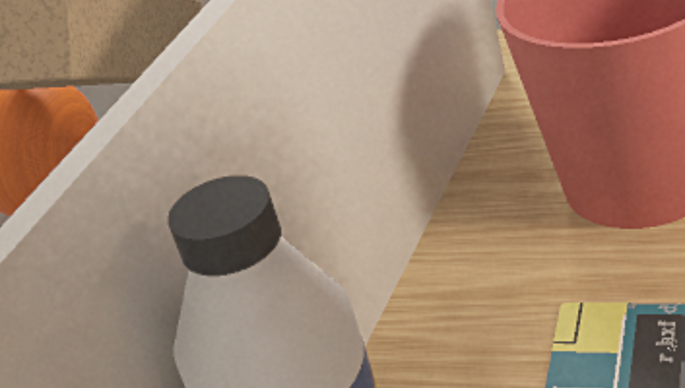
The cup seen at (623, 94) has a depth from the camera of 18.8 inches.
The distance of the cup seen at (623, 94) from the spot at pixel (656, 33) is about 1.1 inches.
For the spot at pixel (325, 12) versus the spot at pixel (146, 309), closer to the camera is the spot at pixel (146, 309).
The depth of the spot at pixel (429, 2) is 22.1 inches.
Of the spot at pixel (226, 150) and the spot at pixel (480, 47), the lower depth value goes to the spot at pixel (226, 150).
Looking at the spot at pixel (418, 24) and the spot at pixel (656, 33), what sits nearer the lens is the spot at pixel (656, 33).
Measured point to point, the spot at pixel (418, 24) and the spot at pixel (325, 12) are 3.7 inches apart.
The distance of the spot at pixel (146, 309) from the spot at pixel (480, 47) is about 12.3 inches.
